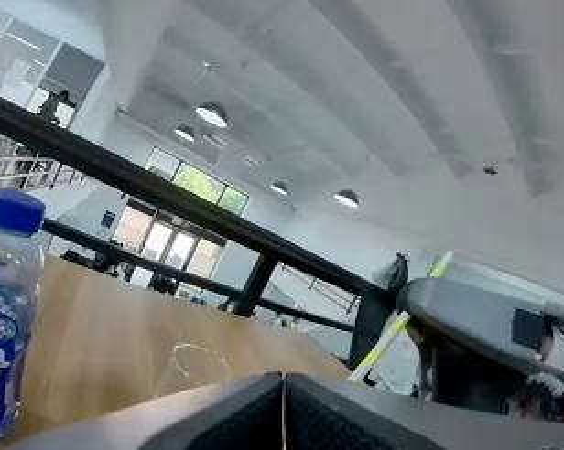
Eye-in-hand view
Seen from the camera, of the spot at 508,397 and the spot at 182,17 the further one is the spot at 182,17.
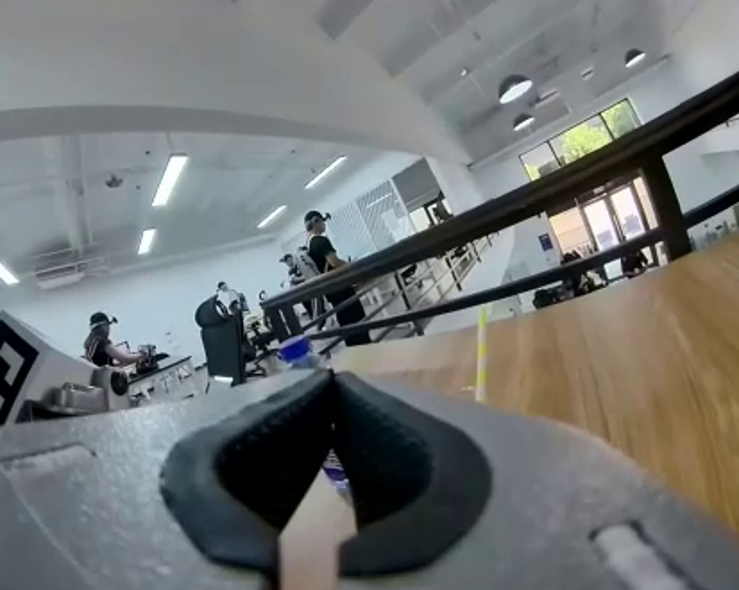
Seen from the camera, of the spot at 535,43 and the spot at 127,81 the further one is the spot at 535,43.
